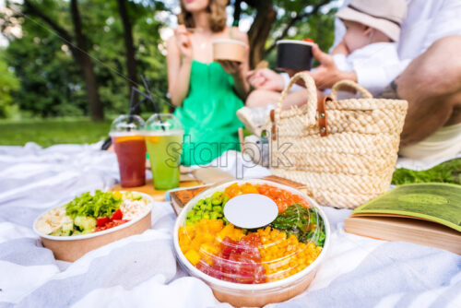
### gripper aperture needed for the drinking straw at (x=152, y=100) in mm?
My estimate is 7 mm.

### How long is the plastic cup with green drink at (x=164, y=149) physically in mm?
close to 151 mm

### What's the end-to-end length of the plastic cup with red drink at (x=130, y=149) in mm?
Somewhere around 149 mm.

